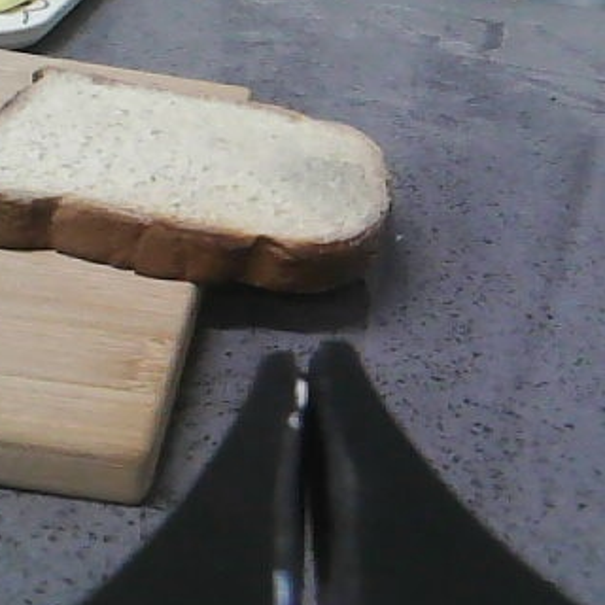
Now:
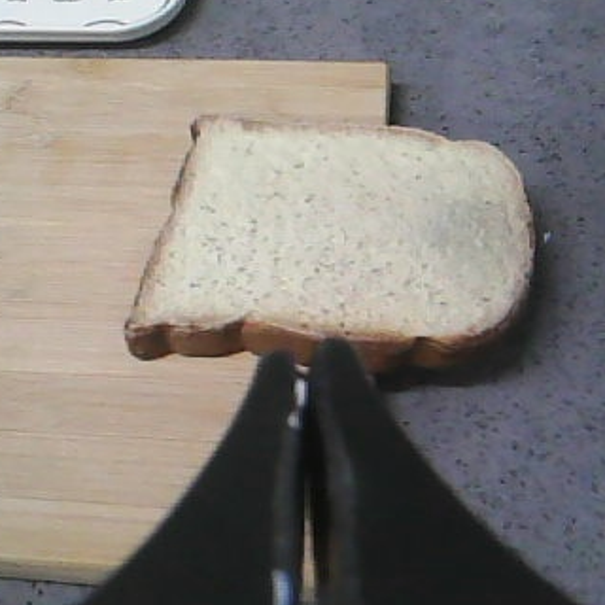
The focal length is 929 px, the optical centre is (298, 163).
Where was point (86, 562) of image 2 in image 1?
out of view
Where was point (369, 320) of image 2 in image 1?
[206, 217]
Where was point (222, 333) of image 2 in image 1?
[28, 211]
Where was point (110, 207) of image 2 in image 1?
out of view
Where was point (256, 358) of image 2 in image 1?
[61, 256]
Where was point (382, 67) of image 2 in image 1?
[245, 89]
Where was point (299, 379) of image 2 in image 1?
on the gripper
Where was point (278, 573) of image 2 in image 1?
on the gripper
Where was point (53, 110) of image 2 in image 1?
out of view
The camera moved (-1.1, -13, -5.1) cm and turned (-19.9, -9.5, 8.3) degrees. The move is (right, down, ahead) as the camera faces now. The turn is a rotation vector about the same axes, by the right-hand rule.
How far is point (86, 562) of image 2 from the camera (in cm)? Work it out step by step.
Match in image 1: out of view, so can't triangulate
Depth ≈ 28.0 cm
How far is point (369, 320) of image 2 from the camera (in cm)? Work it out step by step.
Match in image 1: (206, 217)
Lens distortion: small
Without the rotation = (206, 217) rotated by (19.9, 9.5, -8.3) degrees = (346, -111)
Disparity in y = -111 − 320 = -431 px
Pixels from centre = -111 − 163 = -274 px
Depth = (focal length × move down − pixels from centre × move ahead) / disparity = (929 × (-13) − (-274) × (-5.1)) / (-431) = (-12077 − 1397.4) / (-431) = -13474.4 / (-431) = 31.3 cm
